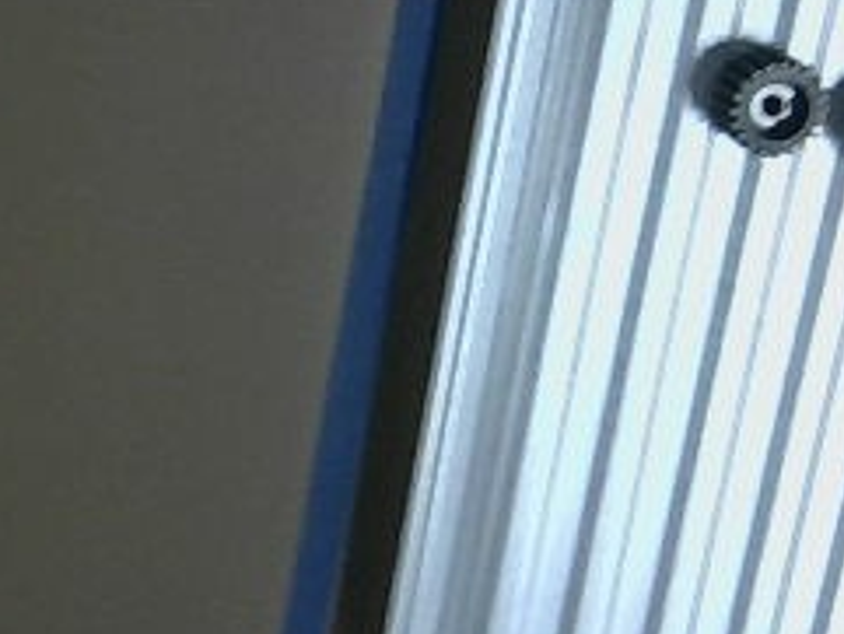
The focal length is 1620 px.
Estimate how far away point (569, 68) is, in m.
0.34
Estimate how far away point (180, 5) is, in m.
0.33
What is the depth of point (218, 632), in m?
0.37
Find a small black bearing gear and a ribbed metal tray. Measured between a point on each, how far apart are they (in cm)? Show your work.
Small black bearing gear: at (758, 92), depth ≈ 33.5 cm
Ribbed metal tray: at (789, 418), depth ≈ 36.3 cm
Difference across the image ≈ 7.4 cm
Depth difference = 36.3 - 33.5 = 2.8 cm
Total distance = sqrt(difference across the image^2 + depth difference^2) = sqrt(7.4^2 + 2.8^2) = 7.9 cm
